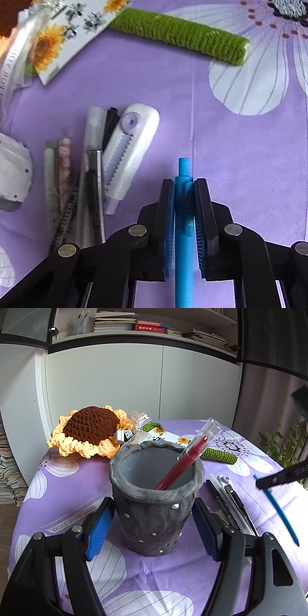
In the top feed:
[INFO] depth of the blue pen at pixel 185,248: 11 cm
[INFO] depth reading for the green stem at pixel 181,35: 17 cm
[INFO] the white correction tape at pixel 129,147 measured length: 7 cm
[INFO] measured depth of the card at pixel 76,27: 19 cm
